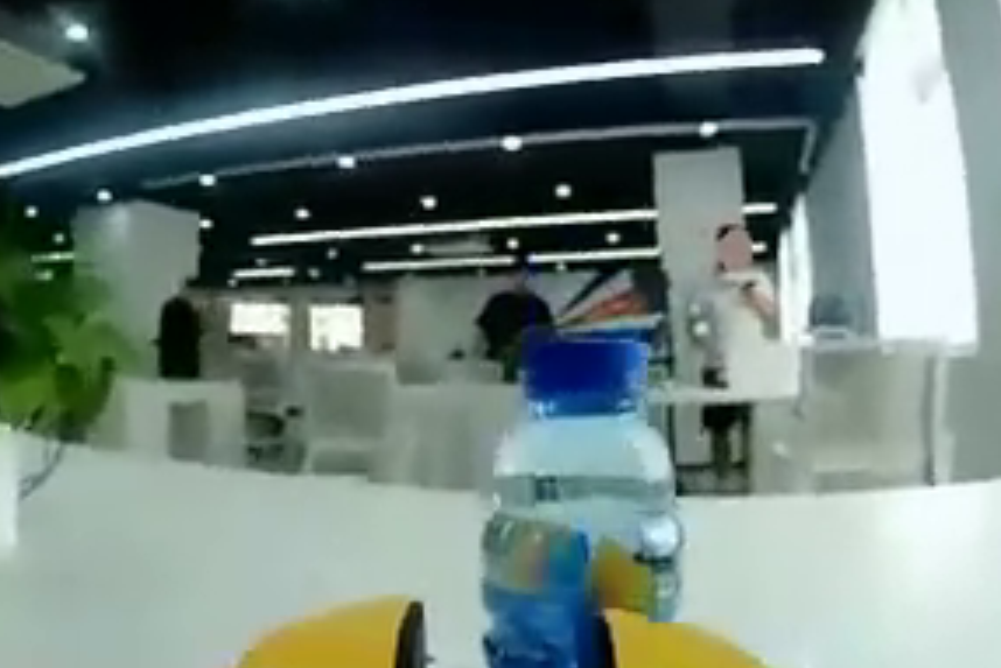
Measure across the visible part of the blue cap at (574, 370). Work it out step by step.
Real span: about 4.0 cm
Opposite edges: (523, 370), (645, 370)
Span in the image = 645 - 523 = 122 px
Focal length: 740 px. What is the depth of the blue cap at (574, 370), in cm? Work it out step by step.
Distance from the camera = focal length * real span / span in the image = 740 * 4.0 / 122 = 24.3 cm
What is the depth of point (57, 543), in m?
0.610
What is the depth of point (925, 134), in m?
2.883
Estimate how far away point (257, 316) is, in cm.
518.9
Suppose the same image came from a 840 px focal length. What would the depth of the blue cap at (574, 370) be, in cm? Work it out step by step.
Distance from the camera = focal length * real span / span in the image = 840 * 4.0 / 122 = 27.5 cm
